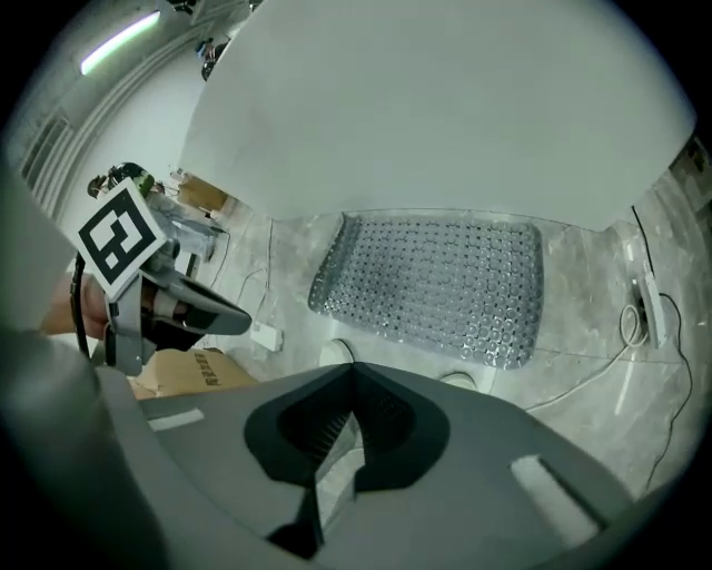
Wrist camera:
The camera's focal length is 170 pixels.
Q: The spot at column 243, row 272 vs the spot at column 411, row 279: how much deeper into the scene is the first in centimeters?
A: 48.7
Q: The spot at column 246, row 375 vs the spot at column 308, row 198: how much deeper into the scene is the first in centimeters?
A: 8.8
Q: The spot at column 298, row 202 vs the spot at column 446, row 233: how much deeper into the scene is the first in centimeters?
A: 19.8
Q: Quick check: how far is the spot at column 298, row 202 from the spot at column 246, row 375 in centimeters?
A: 82.3
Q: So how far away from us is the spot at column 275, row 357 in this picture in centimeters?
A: 61.8
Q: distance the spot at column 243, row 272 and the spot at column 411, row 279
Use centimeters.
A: 96.8
